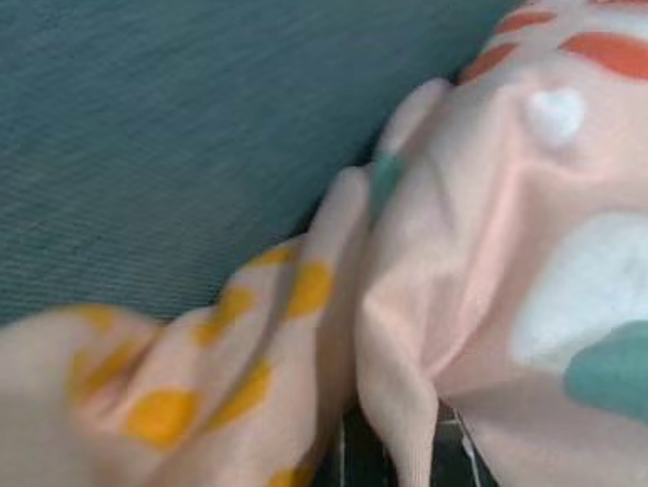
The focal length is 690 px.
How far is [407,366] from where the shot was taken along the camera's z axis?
8.8cm

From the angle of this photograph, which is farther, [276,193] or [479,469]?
[276,193]

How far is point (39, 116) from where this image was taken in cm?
10.4

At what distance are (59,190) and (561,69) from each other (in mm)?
92

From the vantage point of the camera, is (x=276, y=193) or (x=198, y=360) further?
(x=276, y=193)

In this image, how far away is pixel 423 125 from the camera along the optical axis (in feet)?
0.42

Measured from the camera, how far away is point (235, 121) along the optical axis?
0.447 feet

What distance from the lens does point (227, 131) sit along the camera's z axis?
5.32 inches

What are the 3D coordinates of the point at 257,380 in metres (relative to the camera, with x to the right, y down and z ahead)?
(-0.009, 0.019, 0.096)

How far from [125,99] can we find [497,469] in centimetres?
8.2

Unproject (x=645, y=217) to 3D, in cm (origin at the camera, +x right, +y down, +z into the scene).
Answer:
(5.2, -0.4, 11.0)

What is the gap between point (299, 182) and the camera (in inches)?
6.05

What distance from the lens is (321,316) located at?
10.3cm

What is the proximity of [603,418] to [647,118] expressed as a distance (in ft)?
0.20

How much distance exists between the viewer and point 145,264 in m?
0.13

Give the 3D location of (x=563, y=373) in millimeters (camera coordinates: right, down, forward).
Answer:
(35, 19, 98)

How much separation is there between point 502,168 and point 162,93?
2.34 inches

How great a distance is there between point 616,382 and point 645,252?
0.075 ft

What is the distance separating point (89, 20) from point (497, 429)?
0.279 feet

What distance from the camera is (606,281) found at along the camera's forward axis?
10.5 cm
